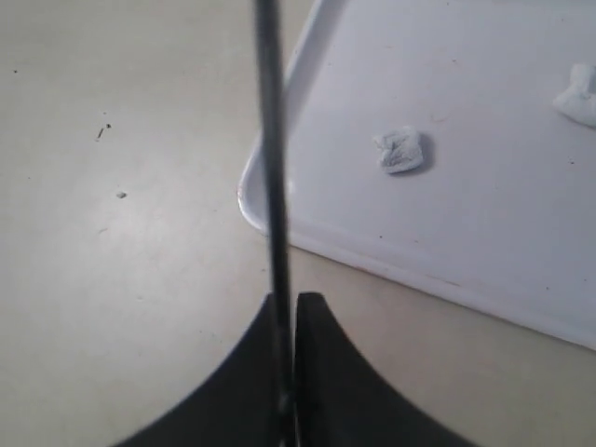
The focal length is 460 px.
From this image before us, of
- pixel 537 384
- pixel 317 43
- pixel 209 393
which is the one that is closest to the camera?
pixel 209 393

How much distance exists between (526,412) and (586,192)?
0.11 metres

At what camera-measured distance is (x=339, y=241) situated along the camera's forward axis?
255mm

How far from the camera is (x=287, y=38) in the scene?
32.0cm

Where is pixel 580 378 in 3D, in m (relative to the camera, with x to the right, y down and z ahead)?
(0.122, 0.075, 0.199)

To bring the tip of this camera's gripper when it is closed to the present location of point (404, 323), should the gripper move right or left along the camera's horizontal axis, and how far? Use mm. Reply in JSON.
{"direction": "right", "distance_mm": 55}

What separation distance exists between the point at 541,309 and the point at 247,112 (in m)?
0.21

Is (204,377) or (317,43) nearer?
(204,377)

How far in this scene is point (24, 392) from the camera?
29.7cm

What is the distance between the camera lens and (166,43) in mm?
359

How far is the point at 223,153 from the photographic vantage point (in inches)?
12.02

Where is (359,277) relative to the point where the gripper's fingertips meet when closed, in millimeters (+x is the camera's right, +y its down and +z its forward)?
(35, 8, 126)

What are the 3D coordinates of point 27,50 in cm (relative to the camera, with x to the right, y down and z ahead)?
(-24.3, -13.9, 41.9)

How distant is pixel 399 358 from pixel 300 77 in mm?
181

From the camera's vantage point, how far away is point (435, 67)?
0.895 feet

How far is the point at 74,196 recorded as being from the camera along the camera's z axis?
340mm

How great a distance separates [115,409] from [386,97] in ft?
0.80

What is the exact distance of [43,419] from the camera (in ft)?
0.94

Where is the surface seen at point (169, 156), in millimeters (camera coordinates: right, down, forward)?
(-89, -33, 320)

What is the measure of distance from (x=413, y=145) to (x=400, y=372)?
118mm

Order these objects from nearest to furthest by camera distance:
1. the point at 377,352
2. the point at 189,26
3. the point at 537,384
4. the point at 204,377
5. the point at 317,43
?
the point at 537,384 → the point at 377,352 → the point at 204,377 → the point at 317,43 → the point at 189,26

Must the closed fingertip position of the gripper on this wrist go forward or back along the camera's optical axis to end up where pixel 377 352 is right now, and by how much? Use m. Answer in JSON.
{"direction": "forward", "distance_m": 0.111}

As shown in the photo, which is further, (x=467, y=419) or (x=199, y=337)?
(x=199, y=337)

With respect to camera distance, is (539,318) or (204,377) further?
(204,377)

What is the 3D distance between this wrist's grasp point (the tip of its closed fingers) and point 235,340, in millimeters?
150

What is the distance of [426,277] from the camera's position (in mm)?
230

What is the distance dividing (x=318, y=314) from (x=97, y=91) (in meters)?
0.33
